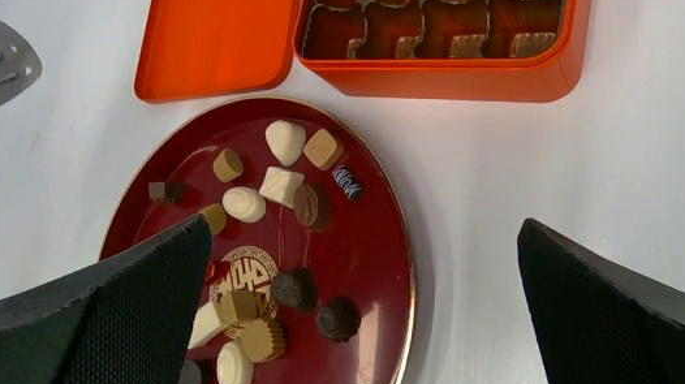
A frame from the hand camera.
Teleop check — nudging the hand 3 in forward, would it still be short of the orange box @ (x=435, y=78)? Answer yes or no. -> Yes.
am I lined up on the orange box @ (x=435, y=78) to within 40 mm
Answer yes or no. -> No.
